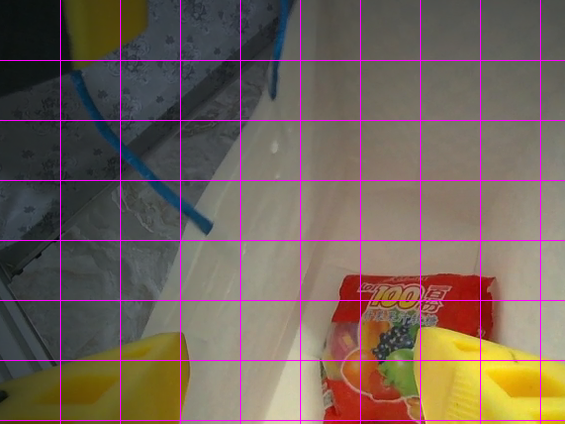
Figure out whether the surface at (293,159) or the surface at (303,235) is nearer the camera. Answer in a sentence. The closer one is the surface at (293,159).
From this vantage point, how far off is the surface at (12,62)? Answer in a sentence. I'd say 10.8 cm.
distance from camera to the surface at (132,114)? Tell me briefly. 55.3 cm or so.
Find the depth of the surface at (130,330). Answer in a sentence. I'd say 43.7 cm.
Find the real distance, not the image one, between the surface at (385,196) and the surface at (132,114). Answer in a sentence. They're about 37.1 cm apart.
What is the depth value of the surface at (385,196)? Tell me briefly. Looks like 44.1 cm.
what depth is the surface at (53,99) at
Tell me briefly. 46.5 cm, roughly.
